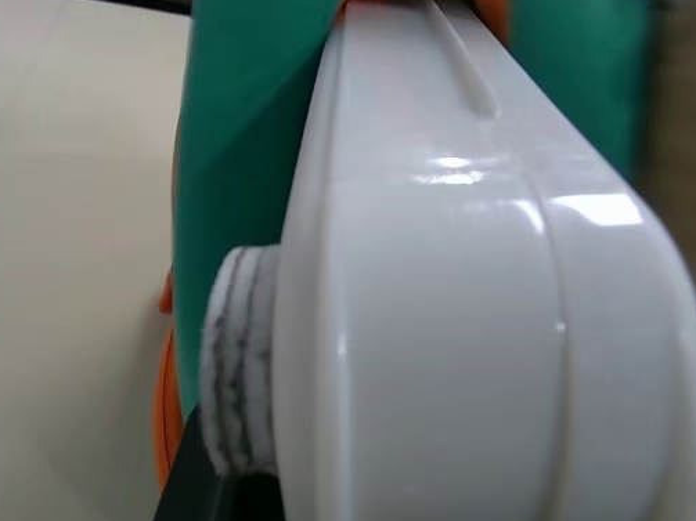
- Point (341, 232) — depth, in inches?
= 2.7
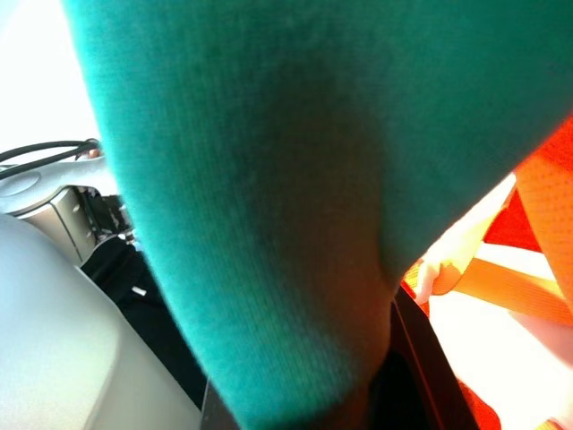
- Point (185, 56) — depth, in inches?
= 1.7
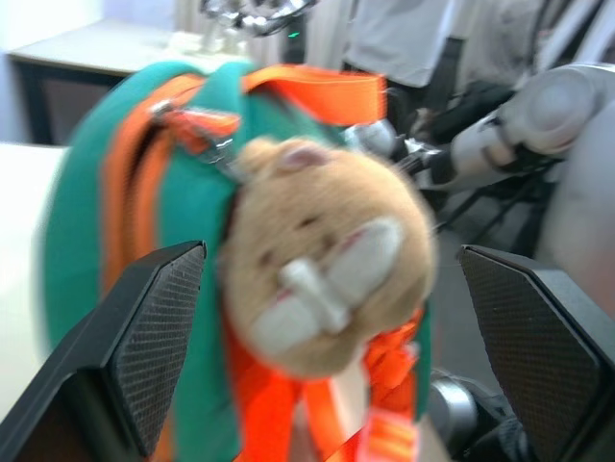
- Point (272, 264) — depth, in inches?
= 5.0
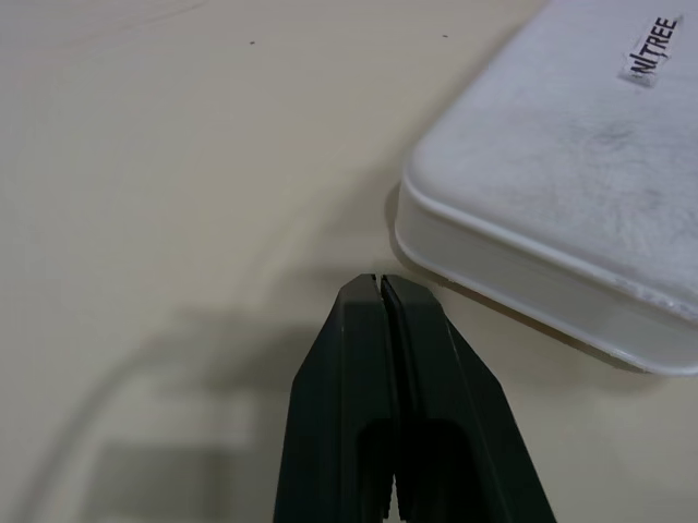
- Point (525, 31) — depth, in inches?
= 5.5
